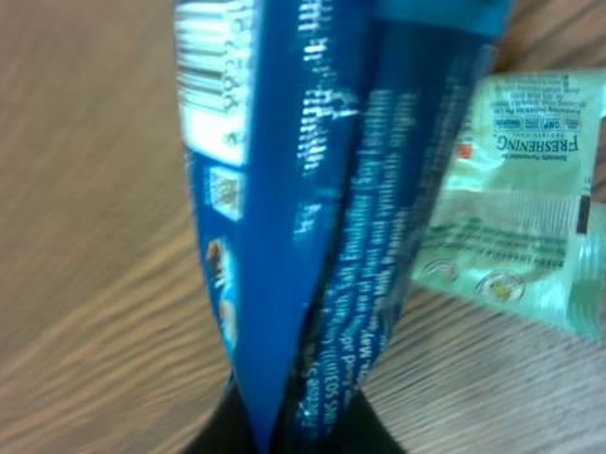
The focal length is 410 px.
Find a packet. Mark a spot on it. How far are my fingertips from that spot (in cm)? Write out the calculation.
Where the fingertips would meet: at (293, 375), depth ≈ 9.5 cm
Packet: at (513, 256), depth ≈ 12.1 cm
Forward = object depth - fingertip depth = 12.1 - 9.5 = 2.6 cm
Right of the fingertips ≈ 6.5 cm
Down from the fingertips ≈ -2.6 cm
Distance = √(forward² + right² + down²) = √(2.6² + 6.5² + (-2.6)²) = 7.5 cm
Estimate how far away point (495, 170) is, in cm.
12.7
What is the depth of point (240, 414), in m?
0.06
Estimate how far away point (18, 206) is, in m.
0.21
